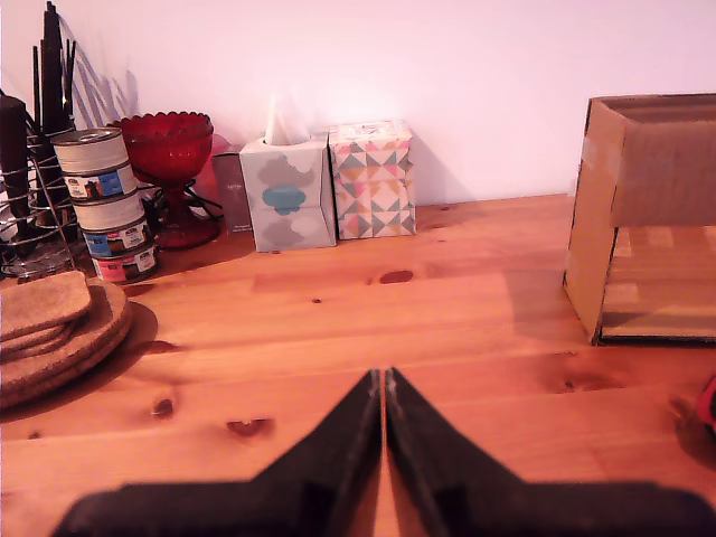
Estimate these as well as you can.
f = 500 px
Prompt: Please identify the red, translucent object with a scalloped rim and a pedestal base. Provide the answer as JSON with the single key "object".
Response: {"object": "glass bowl"}

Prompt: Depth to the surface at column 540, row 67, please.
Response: I'd estimate 660 millimeters.

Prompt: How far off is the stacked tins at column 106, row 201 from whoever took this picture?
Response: I'd say 525 millimeters.

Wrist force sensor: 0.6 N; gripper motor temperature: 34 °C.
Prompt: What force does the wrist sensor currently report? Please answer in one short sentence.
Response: The wrist force sensor reports 0.6 N.

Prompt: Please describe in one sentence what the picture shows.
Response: The picture shows a wooden tabletop against a pale wall, holding stacked tins, a red glass bowl, patterned tissue boxes, cork mats and an open cardboard box, with dark gripper fingers in the foreground.

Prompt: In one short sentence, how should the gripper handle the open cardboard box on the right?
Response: It should grip one of the cardboard walls gently to avoid crushing or bending it.

